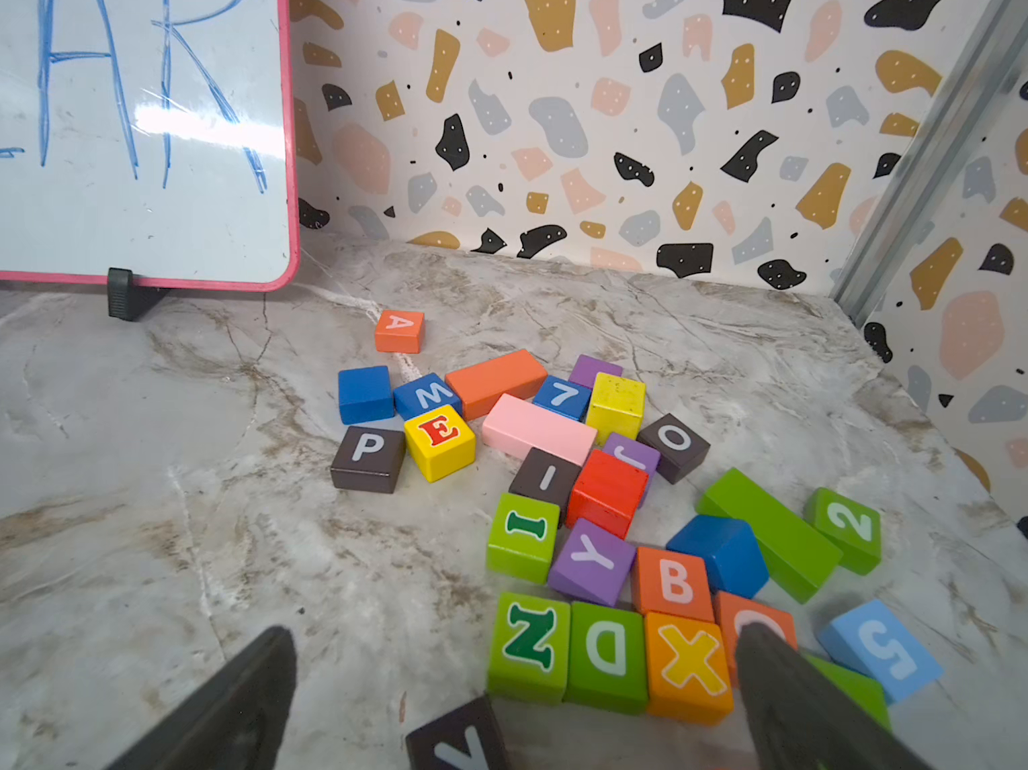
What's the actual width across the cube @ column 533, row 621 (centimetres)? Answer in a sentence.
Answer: For the cube @ column 533, row 621, the width is 2.8 cm.
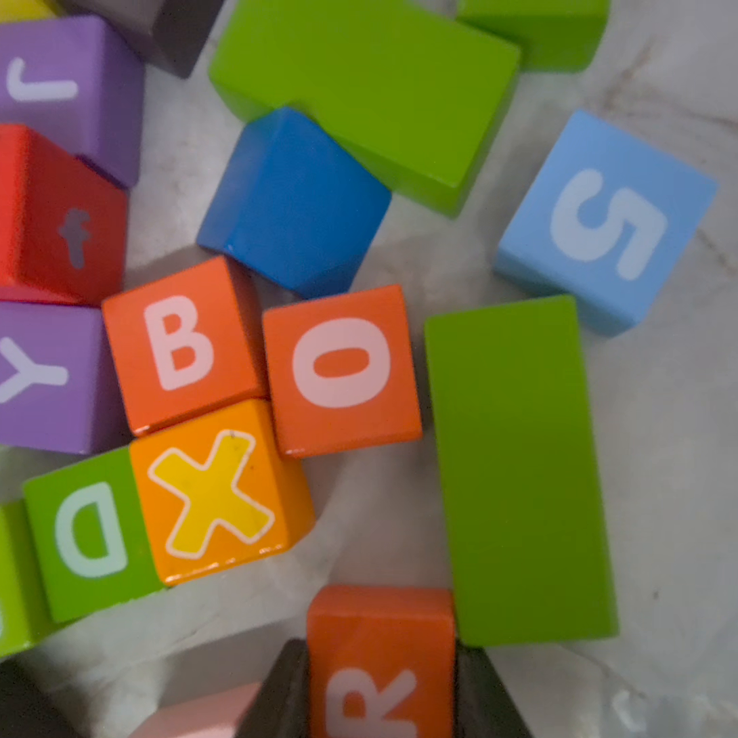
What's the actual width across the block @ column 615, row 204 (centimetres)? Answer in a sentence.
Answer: For the block @ column 615, row 204, the width is 2.9 cm.
